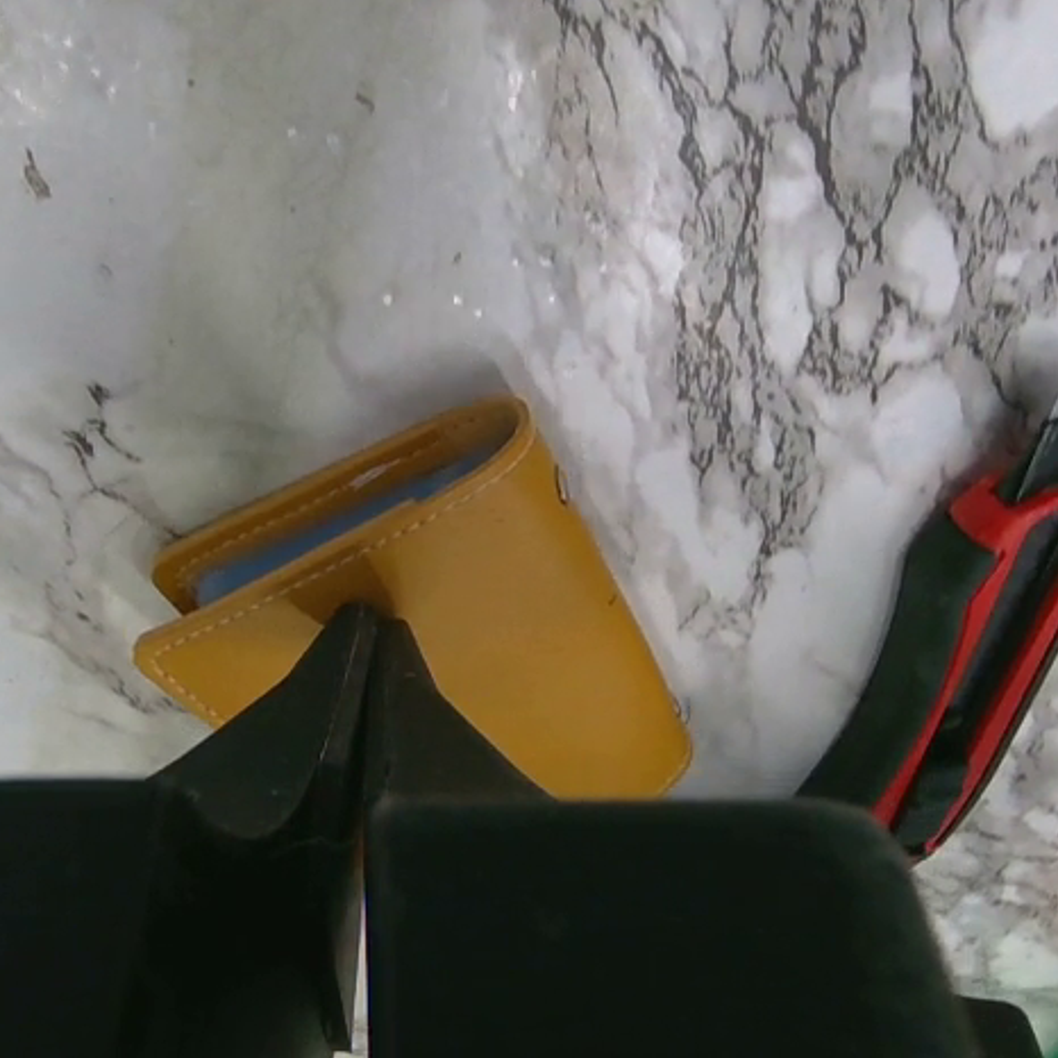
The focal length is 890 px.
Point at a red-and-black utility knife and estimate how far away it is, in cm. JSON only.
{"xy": [991, 630], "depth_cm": 18.2}
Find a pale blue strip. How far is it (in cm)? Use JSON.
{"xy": [332, 527], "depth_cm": 15.1}
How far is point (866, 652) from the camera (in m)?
0.206
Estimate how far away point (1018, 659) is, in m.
0.188
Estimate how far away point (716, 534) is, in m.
0.175
